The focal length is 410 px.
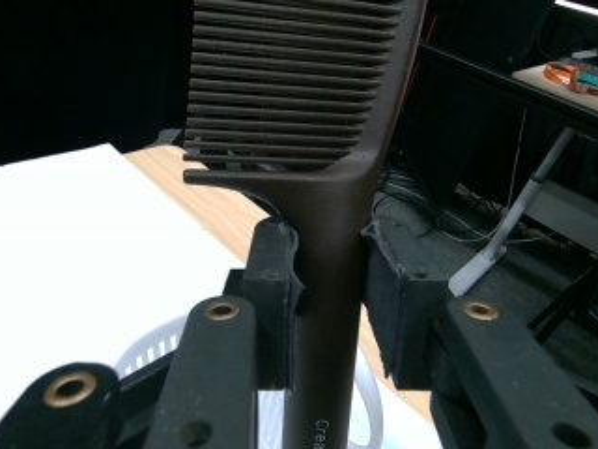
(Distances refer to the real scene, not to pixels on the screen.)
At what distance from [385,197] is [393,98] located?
5.921ft

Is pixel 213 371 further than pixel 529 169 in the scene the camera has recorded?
No

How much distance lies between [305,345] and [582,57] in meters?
1.526

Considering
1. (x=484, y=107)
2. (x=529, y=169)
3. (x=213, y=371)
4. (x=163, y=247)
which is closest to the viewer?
(x=213, y=371)

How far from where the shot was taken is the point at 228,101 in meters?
0.079

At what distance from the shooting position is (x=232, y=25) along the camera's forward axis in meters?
0.078

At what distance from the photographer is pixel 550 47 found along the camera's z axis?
4.502 ft

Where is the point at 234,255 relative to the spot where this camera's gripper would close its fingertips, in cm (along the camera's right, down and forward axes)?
(-7.1, 2.4, 28.9)

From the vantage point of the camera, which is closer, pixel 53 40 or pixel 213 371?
pixel 213 371

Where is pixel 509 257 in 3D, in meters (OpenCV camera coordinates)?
(0.856, 0.133, 1.657)

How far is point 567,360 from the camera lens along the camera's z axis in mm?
1273

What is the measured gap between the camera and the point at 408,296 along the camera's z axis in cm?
7.0

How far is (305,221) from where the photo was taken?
0.279 ft

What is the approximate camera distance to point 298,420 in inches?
3.67

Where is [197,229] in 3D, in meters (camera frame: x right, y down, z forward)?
(-0.106, 0.005, 0.421)

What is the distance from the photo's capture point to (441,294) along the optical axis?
7.0 centimetres

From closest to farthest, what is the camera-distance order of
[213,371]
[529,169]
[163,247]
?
[213,371], [163,247], [529,169]

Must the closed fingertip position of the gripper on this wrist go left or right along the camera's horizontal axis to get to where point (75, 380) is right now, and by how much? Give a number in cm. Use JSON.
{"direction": "left", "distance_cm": 3.9}

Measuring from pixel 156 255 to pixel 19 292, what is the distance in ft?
0.361

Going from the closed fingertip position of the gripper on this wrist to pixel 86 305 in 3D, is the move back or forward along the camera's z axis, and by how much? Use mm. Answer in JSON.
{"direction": "forward", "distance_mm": 208}

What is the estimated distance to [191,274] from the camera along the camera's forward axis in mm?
370

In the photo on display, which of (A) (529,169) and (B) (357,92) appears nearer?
(B) (357,92)

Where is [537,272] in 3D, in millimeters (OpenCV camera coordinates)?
(945, 189, 1613)

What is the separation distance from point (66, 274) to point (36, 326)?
55 mm

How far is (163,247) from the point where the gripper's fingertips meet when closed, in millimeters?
309

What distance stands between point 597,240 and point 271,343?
1575mm

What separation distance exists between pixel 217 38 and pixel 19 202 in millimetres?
410
